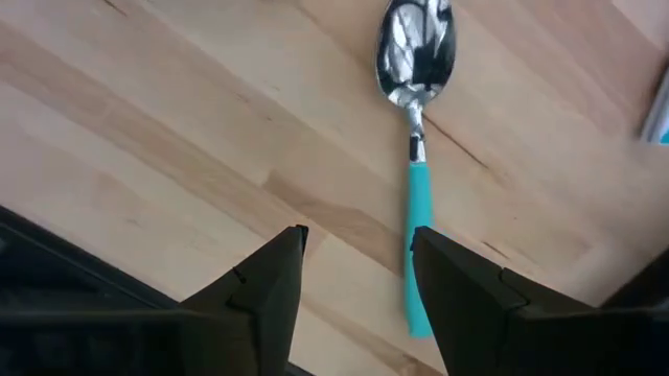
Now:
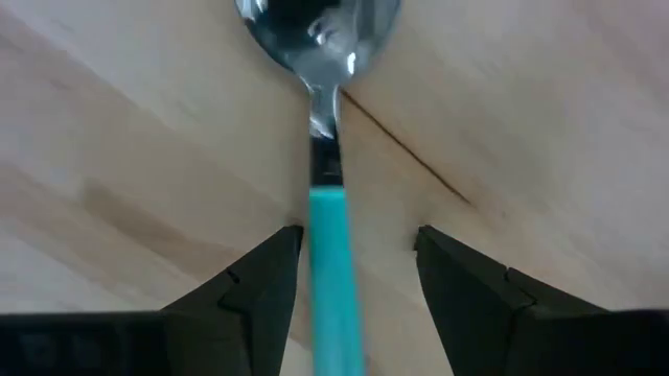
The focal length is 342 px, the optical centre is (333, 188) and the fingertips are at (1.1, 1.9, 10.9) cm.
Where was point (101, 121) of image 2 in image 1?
[286, 136]
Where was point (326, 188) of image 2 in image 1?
[416, 165]
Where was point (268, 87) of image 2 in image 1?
[380, 113]
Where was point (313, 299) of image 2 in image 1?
[407, 233]
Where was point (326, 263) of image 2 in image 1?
[416, 209]
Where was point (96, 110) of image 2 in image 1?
[284, 130]
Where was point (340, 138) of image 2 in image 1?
[424, 136]
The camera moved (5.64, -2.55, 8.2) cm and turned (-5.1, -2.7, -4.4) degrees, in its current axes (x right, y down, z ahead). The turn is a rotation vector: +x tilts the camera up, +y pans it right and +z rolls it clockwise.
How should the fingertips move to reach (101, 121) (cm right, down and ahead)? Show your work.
In image 1: (286, 136)
Lens distortion: small
With the camera's turn undone = (286, 136) rotated by (5.1, 2.7, 4.4) degrees = (307, 102)
Shift in x = 307 − 101 = 206 px
Pixels from centre = 307 − 333 = -26 px
Depth = (focal length × move right − pixels from centre × move ahead) / shift = (342 × 5.64 − (-26) × 8.2) / 206 = (1928.88 − (-213.2)) / 206 = 2142.08 / 206 = 10.4 cm
Right of the camera = (x − centre x) × depth / focal length = (101 − 333) × 10.4 / 342 = -7.1 cm
Down from the camera = (y − centre y) × depth / focal length = (121 − 188) × 10.4 / 342 = -2.0 cm
From the fingertips = (right, down, depth) − fingertips = (-7.1, -2.0, 10.4) − (1.1, 1.9, 10.9) = (-8.2, -3.9, -0.5) cm
Between the fingers? no
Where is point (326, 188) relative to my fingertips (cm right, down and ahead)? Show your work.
In image 1: (416, 165)
Lens distortion: small
With the camera's turn undone = (416, 165) rotated by (5.1, 2.7, 4.4) degrees = (437, 141)
Shift in x = 437 − 326 = 111 px
Pixels from centre = 437 − 333 = 104 px
Depth = (focal length × move right − pixels from centre × move ahead) / shift = (342 × 5.64 − 104 × 8.2) / 111 = (1928.88 − 852.8) / 111 = 1076.08 / 111 = 9.7 cm
Right of the camera = (x − centre x) × depth / focal length = (326 − 333) × 9.7 / 342 = -0.2 cm
Down from the camera = (y − centre y) × depth / focal length = (188 − 188) × 9.7 / 342 = 0.0 cm
From the fingertips = (right, down, depth) − fingertips = (-0.2, 0.0, 9.7) − (1.1, 1.9, 10.9) = (-1.3, -1.9, -1.2) cm
Between the fingers? no
